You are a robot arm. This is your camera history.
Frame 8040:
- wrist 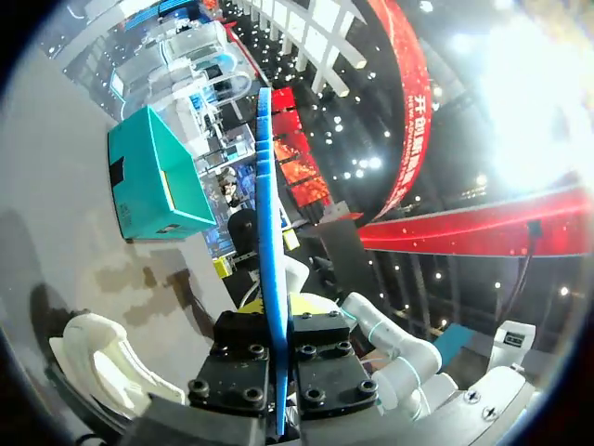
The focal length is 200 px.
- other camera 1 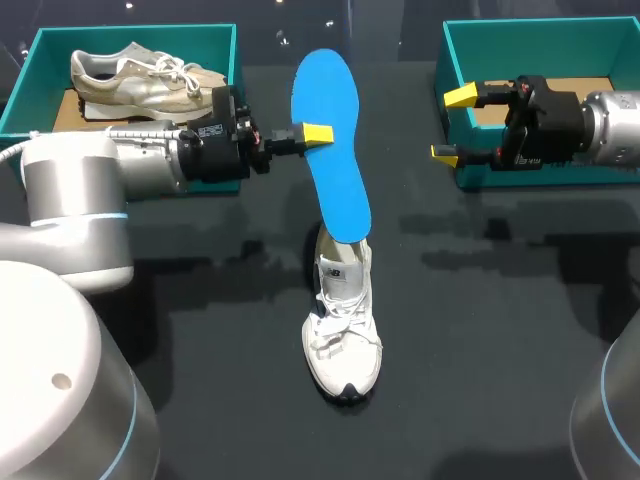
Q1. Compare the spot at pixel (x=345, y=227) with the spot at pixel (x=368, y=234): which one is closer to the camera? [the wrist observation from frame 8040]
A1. the spot at pixel (x=345, y=227)

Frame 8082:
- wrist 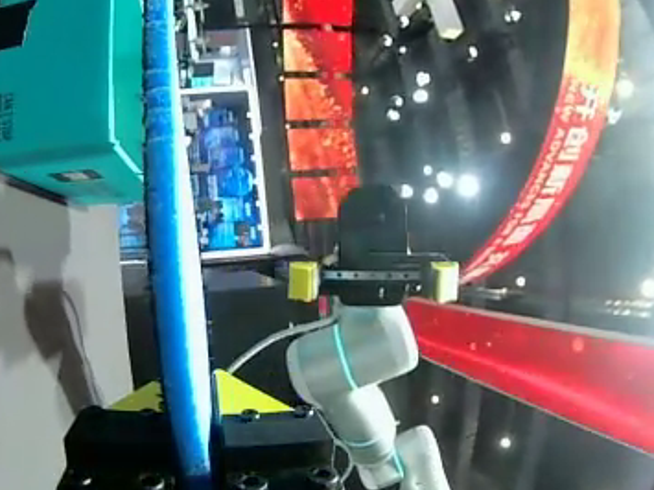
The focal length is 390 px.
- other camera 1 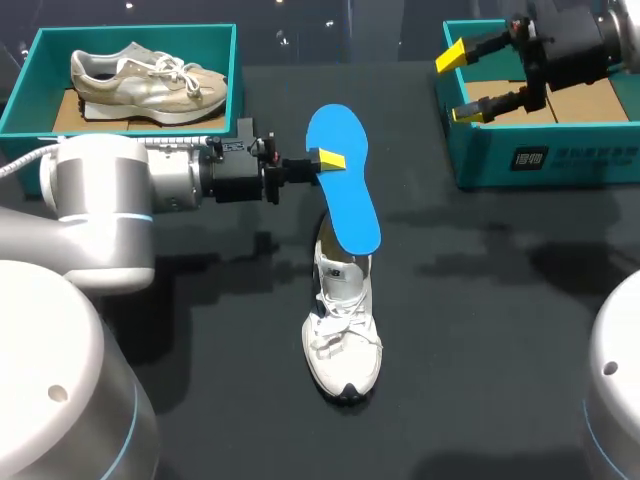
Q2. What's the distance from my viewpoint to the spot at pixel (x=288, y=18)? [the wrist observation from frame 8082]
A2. 6.00m

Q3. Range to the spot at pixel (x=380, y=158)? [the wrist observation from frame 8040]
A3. 4.85m

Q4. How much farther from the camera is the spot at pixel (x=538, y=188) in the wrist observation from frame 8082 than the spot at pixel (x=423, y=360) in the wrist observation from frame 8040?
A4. 3.79m

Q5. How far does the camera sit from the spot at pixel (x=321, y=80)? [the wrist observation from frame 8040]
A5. 5.13m

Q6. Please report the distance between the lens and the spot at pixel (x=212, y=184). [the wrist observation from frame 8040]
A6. 5.83m

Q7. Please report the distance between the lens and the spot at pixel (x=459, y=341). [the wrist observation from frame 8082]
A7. 4.84m

